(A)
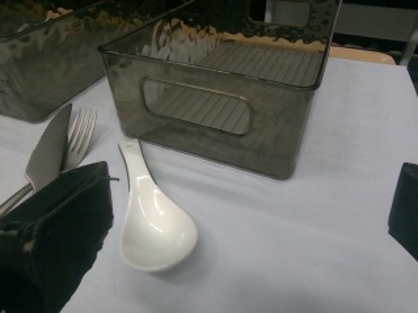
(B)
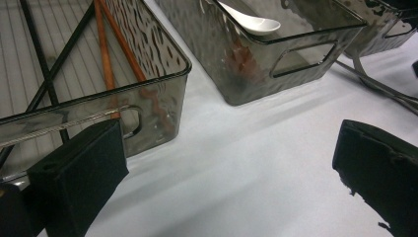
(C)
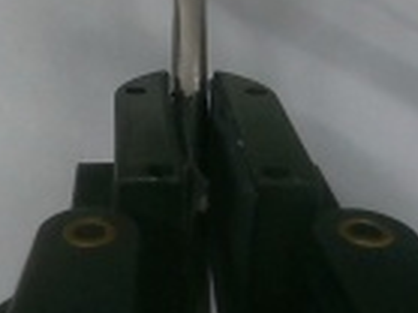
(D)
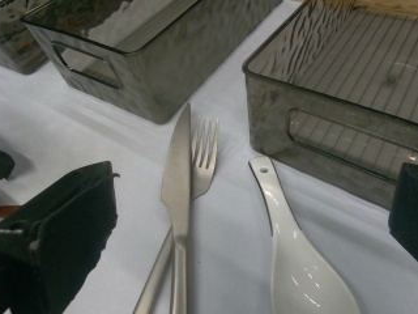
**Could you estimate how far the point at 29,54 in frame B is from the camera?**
8.2 inches

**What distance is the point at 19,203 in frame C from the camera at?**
5.4 inches

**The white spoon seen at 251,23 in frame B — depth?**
11.6 inches

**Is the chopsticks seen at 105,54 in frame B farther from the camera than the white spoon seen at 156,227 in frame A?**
yes

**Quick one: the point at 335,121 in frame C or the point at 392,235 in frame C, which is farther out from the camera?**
the point at 335,121 in frame C

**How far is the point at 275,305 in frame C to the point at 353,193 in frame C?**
2.8 inches

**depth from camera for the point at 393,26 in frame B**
11.6 inches

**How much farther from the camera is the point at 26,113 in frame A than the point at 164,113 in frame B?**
4.7 inches

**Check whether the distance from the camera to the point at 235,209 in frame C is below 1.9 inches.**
no

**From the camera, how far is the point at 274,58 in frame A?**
14.6 inches

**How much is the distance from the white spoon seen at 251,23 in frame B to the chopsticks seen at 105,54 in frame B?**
7.7 inches

